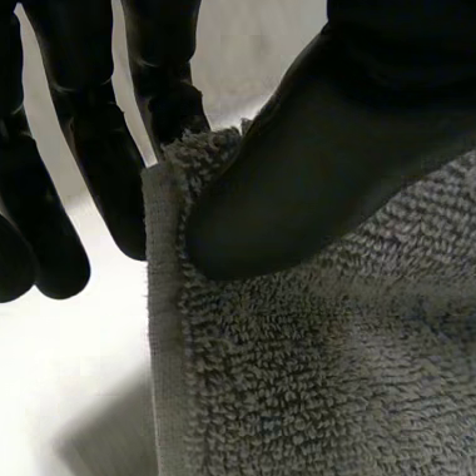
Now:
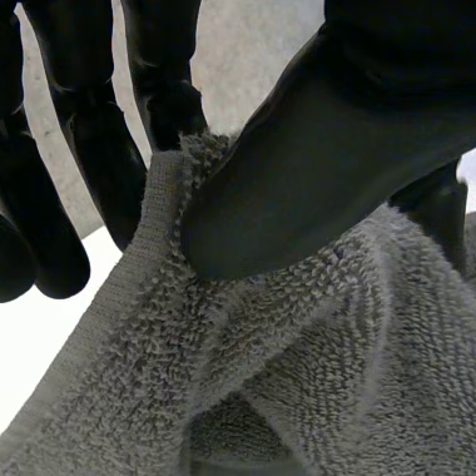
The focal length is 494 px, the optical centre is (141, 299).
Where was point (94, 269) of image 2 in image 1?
hidden
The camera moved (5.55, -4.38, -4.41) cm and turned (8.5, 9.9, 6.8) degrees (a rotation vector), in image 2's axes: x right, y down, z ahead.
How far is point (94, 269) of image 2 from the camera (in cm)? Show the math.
Same point in image 1: hidden, so can't triangulate
Depth: about 66.2 cm
